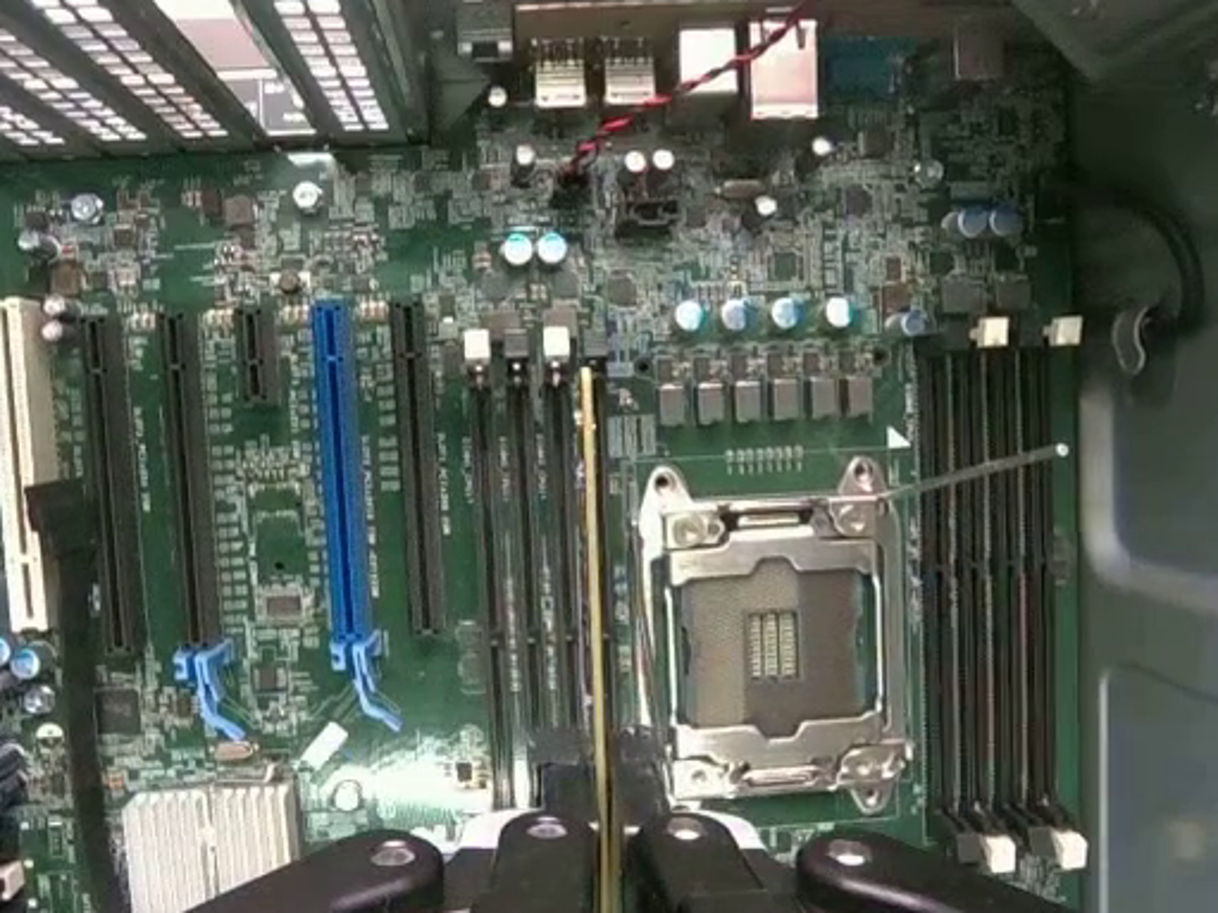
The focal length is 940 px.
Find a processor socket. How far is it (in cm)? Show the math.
Position in the image: (778, 611)
Edge pixels: (767, 498), (782, 791)
Apparent size = √((782 - 767)² + (791 - 498)²) = 293 px
Actual size ≈ 8.3 cm
Distance = focal length × actual size / apparent size = 940 × 8.3 / 293 = 26.6 cm
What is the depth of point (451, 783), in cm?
26.3
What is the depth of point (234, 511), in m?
0.26
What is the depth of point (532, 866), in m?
0.10
